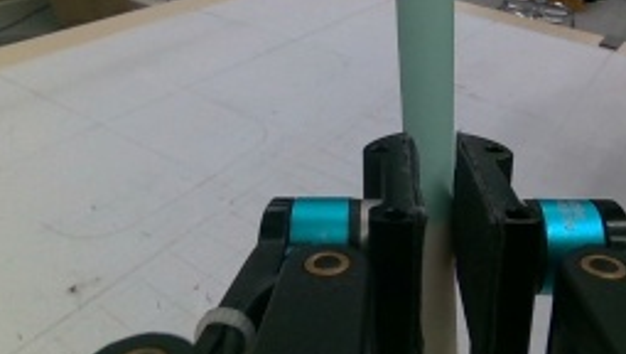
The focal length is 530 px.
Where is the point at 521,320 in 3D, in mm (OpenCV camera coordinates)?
(30, 21, 74)

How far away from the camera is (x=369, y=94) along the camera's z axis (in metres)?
0.412

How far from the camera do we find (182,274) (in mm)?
259

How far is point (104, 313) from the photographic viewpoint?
24.0 centimetres

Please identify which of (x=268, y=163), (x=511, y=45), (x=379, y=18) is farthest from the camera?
(x=379, y=18)

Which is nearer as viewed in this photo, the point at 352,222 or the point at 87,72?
the point at 352,222

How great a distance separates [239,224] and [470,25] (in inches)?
15.12

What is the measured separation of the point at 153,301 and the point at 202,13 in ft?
1.249

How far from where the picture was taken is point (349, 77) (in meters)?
0.436

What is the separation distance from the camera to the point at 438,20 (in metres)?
0.105

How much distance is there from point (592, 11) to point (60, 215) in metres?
2.929

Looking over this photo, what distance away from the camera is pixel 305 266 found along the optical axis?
0.070m

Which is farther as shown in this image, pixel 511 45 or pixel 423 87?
pixel 511 45

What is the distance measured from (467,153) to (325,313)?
44 millimetres

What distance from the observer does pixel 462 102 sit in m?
0.404

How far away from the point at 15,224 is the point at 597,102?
1.337ft

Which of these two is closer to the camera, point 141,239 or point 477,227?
point 477,227

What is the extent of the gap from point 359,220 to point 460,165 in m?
0.024

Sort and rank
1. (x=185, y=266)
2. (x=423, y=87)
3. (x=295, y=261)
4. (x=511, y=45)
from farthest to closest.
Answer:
(x=511, y=45) > (x=185, y=266) > (x=423, y=87) > (x=295, y=261)

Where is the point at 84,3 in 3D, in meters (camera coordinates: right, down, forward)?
(-0.904, -0.695, 2.224)

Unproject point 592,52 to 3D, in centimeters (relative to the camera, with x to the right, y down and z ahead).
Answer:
(27.8, -12.3, 49.5)

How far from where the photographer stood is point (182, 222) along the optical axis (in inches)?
11.32

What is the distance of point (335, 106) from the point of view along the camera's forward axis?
1.290 feet
